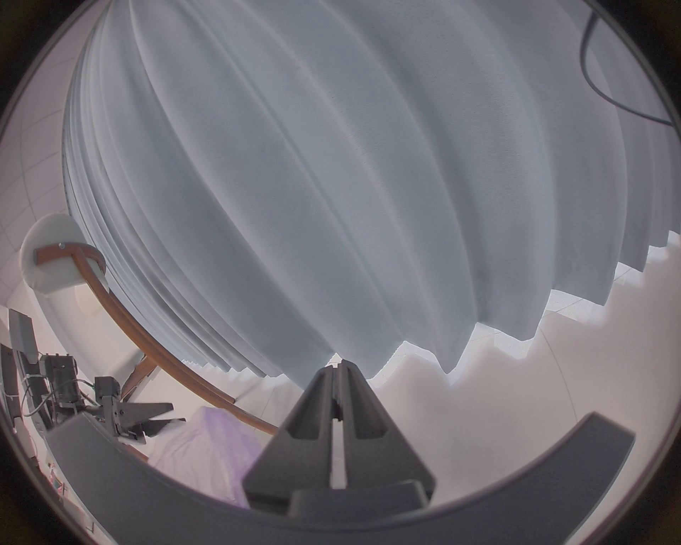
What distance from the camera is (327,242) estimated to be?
31.0 cm

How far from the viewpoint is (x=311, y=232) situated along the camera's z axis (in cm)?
29.5

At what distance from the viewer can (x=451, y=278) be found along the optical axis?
0.234 meters

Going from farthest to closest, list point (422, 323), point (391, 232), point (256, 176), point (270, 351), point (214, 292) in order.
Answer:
point (270, 351)
point (214, 292)
point (422, 323)
point (256, 176)
point (391, 232)

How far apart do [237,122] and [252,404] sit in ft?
2.670

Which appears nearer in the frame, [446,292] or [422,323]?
[446,292]

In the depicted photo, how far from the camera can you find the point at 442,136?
0.585ft

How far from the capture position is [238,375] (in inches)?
28.87

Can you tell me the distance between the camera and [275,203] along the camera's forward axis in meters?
0.262

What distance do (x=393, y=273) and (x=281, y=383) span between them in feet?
1.894

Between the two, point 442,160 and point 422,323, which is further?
point 422,323

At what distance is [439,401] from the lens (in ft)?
0.978

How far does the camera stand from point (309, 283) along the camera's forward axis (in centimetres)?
30.4

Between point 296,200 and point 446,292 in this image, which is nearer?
point 446,292

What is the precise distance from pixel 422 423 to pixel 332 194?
45.0 cm

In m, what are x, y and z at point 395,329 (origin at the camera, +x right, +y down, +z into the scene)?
(0.134, 0.130, 0.416)

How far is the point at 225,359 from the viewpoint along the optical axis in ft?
2.165

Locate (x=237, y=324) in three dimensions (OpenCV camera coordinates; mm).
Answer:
(-228, 113, 373)

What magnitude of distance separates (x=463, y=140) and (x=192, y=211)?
19.21 inches

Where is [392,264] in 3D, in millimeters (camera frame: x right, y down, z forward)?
(77, -14, 256)

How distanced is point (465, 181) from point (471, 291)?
193 millimetres

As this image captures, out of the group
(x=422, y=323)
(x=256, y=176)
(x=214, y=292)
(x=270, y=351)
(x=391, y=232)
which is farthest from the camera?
(x=270, y=351)

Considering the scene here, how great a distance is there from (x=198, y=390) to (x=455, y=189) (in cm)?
60.4
